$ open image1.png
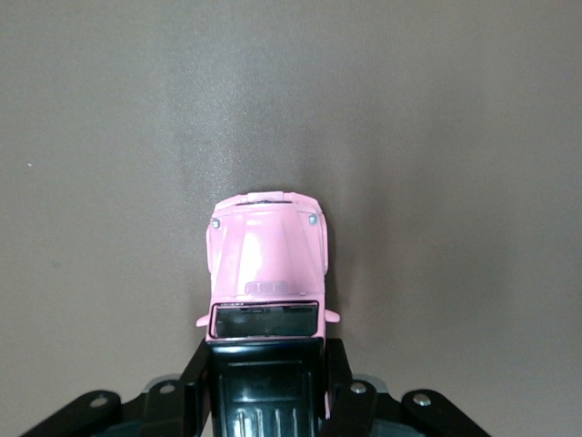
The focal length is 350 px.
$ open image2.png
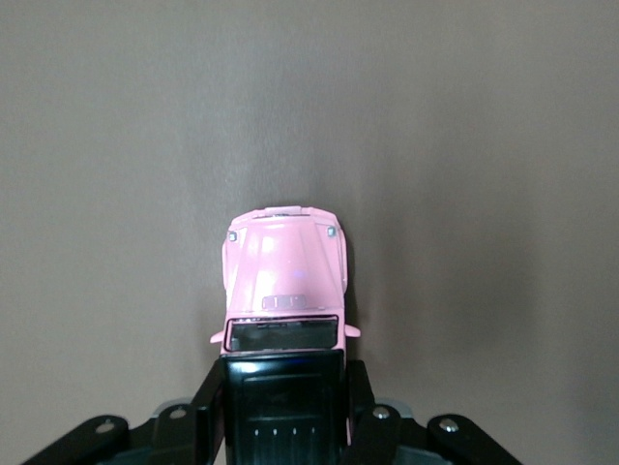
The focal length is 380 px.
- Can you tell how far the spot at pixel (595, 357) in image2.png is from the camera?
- About 16.5 cm.
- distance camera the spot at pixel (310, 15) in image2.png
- About 16.1 cm.
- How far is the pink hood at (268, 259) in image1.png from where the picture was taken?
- About 14.2 cm.
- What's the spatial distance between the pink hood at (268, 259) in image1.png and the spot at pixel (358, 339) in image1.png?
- About 6.5 cm.
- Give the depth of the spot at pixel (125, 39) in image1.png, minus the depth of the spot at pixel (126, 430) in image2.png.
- 4.3 cm.
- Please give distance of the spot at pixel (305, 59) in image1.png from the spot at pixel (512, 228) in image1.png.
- About 12.1 cm.
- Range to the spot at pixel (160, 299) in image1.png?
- About 16.8 cm.
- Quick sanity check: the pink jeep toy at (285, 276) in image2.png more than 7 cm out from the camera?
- Yep.
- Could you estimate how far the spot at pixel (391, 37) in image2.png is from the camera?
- About 16.1 cm.
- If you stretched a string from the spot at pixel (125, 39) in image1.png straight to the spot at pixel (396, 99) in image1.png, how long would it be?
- About 12.1 cm.
